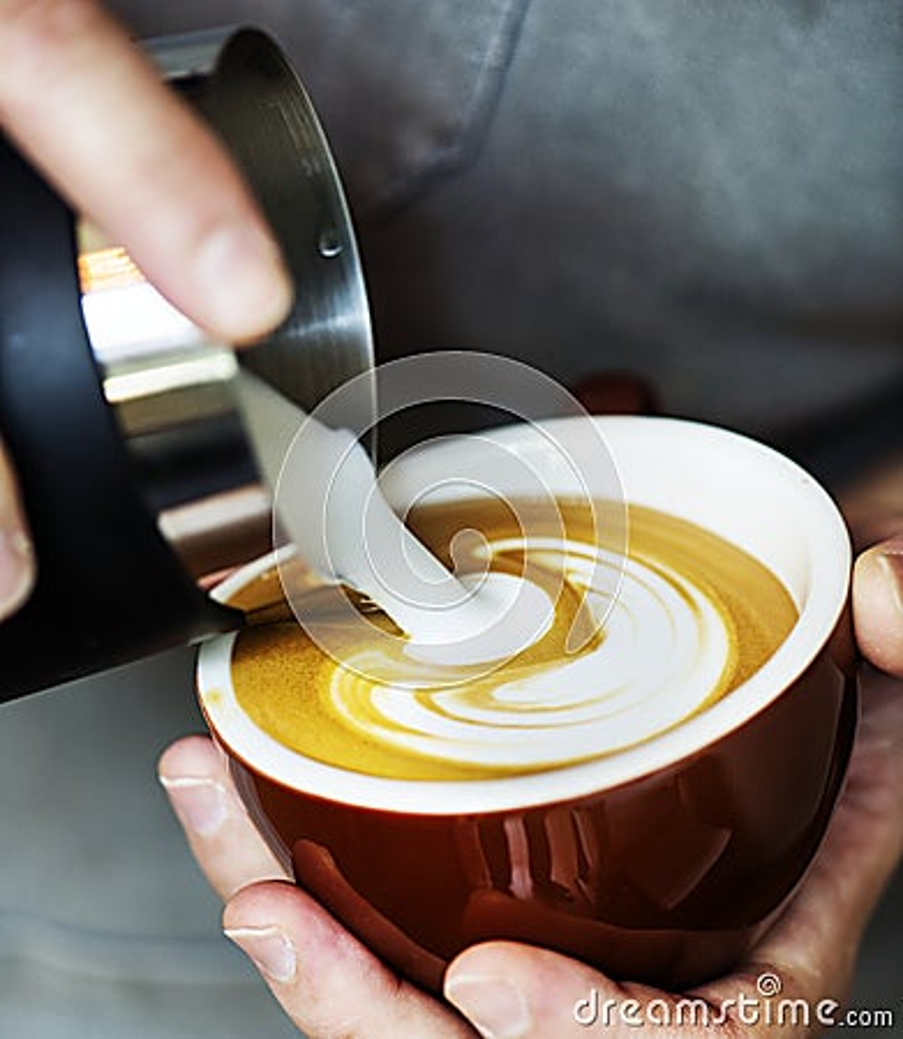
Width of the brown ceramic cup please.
10 cm

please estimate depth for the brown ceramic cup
39 cm

